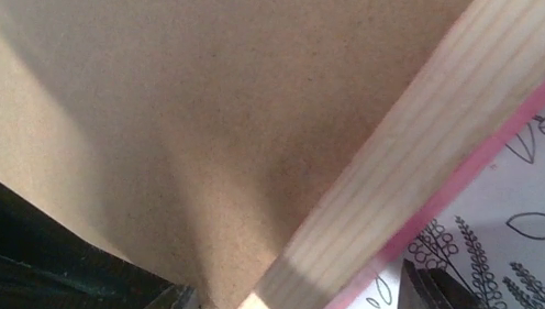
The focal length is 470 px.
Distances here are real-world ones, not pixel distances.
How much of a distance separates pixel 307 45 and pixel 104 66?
0.294 ft

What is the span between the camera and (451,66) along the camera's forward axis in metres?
0.078

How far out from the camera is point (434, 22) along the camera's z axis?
0.086 m

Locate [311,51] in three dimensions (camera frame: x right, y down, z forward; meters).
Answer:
(0.009, -0.023, 0.105)

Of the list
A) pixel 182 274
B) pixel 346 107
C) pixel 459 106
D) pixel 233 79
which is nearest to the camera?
pixel 459 106

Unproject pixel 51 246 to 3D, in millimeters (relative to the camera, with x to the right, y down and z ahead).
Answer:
(-62, 26, 135)

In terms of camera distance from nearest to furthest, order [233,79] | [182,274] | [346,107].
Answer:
1. [346,107]
2. [233,79]
3. [182,274]

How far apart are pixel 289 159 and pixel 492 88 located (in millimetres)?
53

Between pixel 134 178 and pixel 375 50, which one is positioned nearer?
pixel 375 50

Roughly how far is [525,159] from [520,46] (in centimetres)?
2.1

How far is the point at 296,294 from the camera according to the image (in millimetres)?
106

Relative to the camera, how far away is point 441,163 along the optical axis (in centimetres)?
8.1

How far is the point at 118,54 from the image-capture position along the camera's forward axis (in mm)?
159

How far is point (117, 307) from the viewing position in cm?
11.9

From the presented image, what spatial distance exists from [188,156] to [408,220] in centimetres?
7.5

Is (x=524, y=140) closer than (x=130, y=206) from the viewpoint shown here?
Yes

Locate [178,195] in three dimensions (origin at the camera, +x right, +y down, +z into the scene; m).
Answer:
(-0.029, 0.013, 0.148)

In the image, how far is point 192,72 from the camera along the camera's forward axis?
13.4cm

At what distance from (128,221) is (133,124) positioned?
36mm

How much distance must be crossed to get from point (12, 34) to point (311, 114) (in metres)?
0.175

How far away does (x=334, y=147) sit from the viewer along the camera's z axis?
0.342 ft

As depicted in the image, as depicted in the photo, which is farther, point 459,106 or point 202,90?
point 202,90

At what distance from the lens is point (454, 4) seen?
83 millimetres
